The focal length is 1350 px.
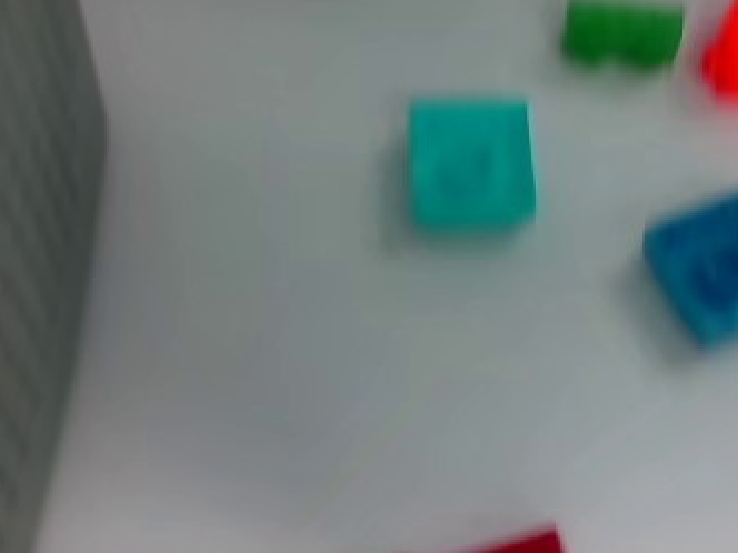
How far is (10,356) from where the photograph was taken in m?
0.27

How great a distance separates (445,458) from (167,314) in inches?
3.06

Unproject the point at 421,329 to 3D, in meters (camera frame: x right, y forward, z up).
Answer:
(0.013, 0.335, -0.013)

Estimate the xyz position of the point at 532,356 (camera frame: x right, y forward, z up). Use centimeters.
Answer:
(4.0, 33.2, -2.0)

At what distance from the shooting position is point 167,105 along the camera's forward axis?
366mm

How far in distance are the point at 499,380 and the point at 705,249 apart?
0.06m

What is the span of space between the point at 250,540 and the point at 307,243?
7.8cm

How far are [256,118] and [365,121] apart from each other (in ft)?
0.10

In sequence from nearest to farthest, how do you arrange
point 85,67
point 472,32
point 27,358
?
point 27,358
point 85,67
point 472,32

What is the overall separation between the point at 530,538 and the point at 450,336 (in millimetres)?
57

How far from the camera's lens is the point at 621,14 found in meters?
0.36

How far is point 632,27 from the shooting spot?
36.2 cm

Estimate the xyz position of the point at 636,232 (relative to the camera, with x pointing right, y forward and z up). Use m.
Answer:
(0.069, 0.347, 0.011)

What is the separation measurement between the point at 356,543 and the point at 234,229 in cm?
8.7

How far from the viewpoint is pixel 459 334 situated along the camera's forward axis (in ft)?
1.10

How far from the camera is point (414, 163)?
13.61 inches

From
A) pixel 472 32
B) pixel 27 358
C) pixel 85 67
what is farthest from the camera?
pixel 472 32

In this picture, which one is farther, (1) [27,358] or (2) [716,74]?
(2) [716,74]

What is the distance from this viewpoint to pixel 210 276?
1.122ft

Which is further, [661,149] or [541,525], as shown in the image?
[661,149]

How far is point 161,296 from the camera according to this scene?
13.37 inches

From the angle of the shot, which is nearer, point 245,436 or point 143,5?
point 245,436

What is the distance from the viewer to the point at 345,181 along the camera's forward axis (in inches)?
13.96
